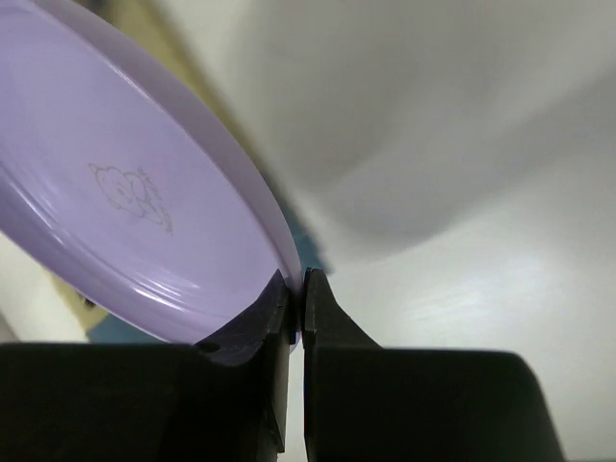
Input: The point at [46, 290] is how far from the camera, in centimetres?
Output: Looks like 60 cm.
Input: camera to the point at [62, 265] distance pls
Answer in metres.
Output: About 0.22 m from the camera.
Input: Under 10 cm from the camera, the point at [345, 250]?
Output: no
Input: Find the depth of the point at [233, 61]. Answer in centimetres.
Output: Its depth is about 27 cm.
